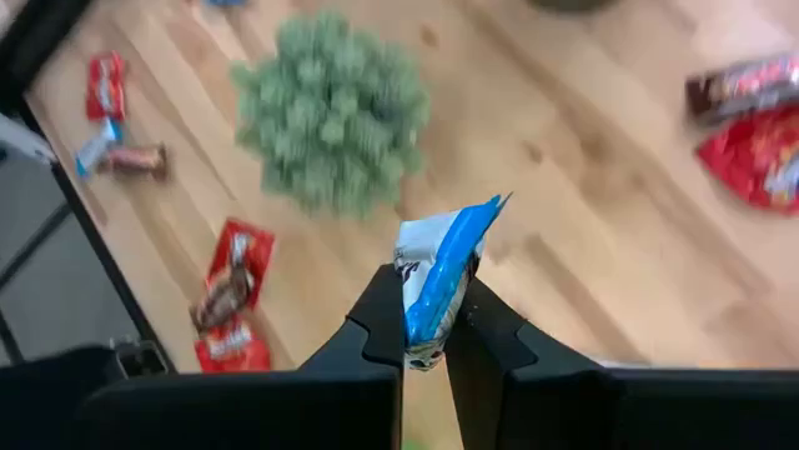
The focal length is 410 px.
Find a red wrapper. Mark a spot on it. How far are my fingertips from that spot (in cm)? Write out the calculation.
Where the fingertips would meet: pixel (437, 291), depth: about 10.9 cm
Red wrapper: pixel (106, 64), depth: about 49.0 cm
Ahead = object depth - fingertip depth = 49.0 - 10.9 = 38.1 cm
Right of the fingertips: about -36.6 cm
Down from the fingertips: about -21.1 cm
Total distance = sqrt(ahead^2 + right^2 + down^2) = sqrt(38.1^2 + (-36.6)^2 + (-21.1)^2) = 56.9 cm
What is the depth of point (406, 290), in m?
0.09
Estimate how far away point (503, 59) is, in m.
0.35
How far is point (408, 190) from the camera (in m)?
0.38
